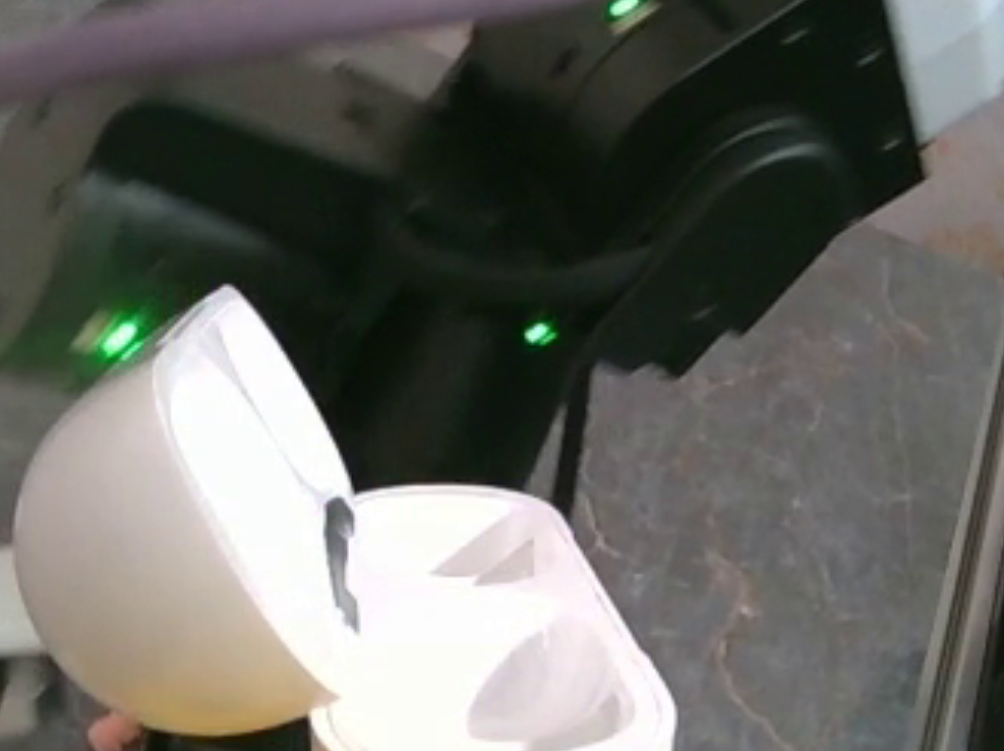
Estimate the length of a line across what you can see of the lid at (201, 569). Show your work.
Physical size ≈ 2.0 cm
Endpoints: (107, 380), (278, 722)
Size in pixels = √((278 − 107)² + (722 − 380)²) = 382 px
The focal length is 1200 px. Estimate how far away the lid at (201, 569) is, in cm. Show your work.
Depth = focal length × physical size ÷ size in pixels = 1200 × 2.0 ÷ 382 = 6.3 cm
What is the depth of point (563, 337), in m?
0.227
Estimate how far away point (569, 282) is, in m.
0.212
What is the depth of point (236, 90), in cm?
19.5
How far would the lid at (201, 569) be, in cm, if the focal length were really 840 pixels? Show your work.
Depth = focal length × physical size ÷ size in pixels = 840 × 2.0 ÷ 382 = 4.4 cm
